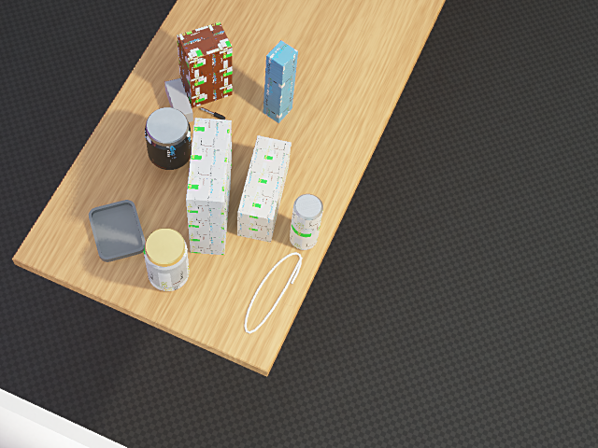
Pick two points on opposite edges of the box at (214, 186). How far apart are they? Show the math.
Real span ≈ 7.1 cm
Edge pixels: (188, 184), (229, 188)
Span in pixels = √((229 - 188)² + (188 - 184)²) = 41 px
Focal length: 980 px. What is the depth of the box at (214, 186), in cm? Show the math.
Distance = focal length · real span / span in pixels = 980 · 7.1 / 41 = 169.7 cm
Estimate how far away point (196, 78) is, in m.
1.88
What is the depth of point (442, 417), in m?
2.34
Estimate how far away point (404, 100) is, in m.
2.74
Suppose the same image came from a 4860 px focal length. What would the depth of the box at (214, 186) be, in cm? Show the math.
Distance = focal length · real span / span in pixels = 4860 · 7.1 / 41 = 841.6 cm
